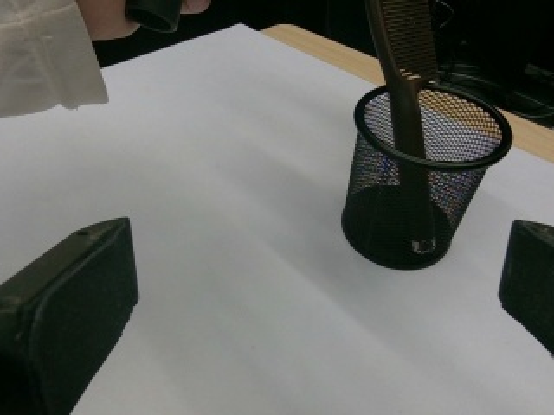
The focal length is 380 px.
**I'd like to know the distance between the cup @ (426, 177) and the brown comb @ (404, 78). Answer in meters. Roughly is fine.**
0.07 meters

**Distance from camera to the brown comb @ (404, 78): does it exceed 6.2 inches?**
Yes

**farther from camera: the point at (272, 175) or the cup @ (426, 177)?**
The point at (272, 175)

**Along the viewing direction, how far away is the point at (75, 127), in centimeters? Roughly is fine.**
38 centimeters

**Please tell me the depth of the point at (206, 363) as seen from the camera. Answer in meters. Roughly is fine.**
0.22 meters

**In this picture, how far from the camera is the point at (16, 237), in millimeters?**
286 millimeters

